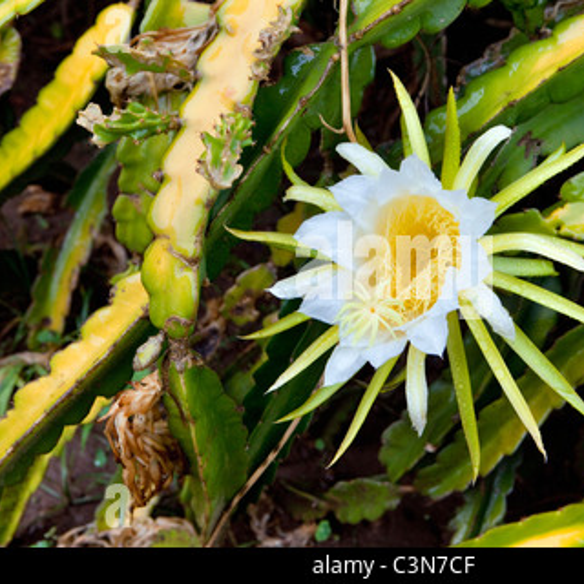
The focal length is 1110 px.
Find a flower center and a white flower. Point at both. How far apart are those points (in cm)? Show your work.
Flower center: at (402, 267), depth: about 71.4 cm
White flower: at (422, 274), depth: about 70.4 cm
Difference across the image: about 1.4 cm
Depth difference = 71.4 - 70.4 = 1.0 cm
Total distance = sqrt(difference across the image^2 + depth difference^2) = sqrt(1.4^2 + 1.0^2) = 1.7 cm
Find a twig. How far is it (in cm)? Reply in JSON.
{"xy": [250, 482], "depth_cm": 80.9}
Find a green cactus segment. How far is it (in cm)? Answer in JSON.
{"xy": [539, 395], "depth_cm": 84.7}
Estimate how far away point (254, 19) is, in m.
0.726
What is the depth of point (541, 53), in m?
0.761
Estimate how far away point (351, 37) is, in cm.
74.9
